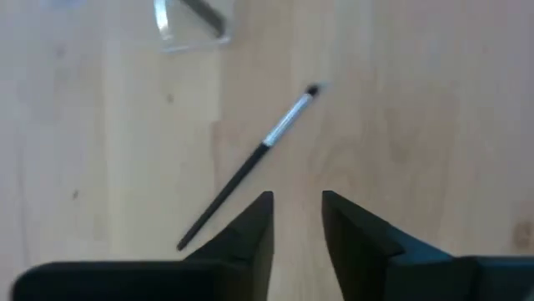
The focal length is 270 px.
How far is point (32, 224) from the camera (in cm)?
24.5
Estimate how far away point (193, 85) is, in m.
0.19
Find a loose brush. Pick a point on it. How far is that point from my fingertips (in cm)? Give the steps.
Where the fingertips would meet: at (293, 201), depth ~ 11.0 cm
Loose brush: at (251, 163), depth ~ 18.8 cm
Ahead = object depth - fingertip depth = 18.8 - 11.0 = 7.8 cm
Right of the fingertips ~ -2.2 cm
Down from the fingertips ~ -1.3 cm
Total distance = sqrt(ahead**2 + right**2 + down**2) = sqrt(7.8**2 + (-2.2)**2 + (-1.3)**2) = 8.2 cm
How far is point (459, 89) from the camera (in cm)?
15.3
